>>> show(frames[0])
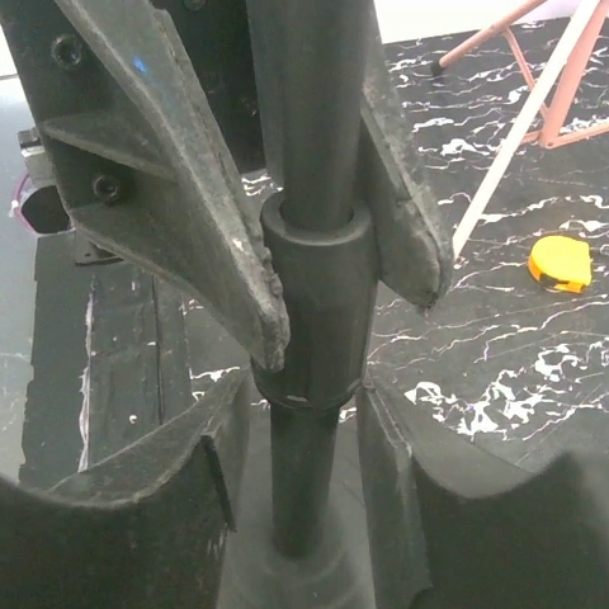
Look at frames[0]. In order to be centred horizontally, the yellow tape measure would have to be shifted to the left.
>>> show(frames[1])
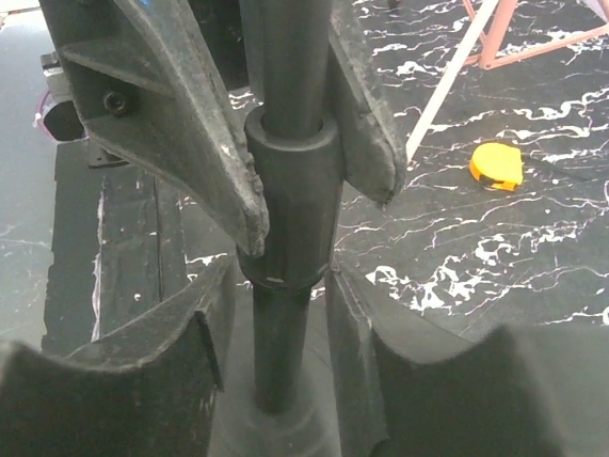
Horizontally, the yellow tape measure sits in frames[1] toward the right.
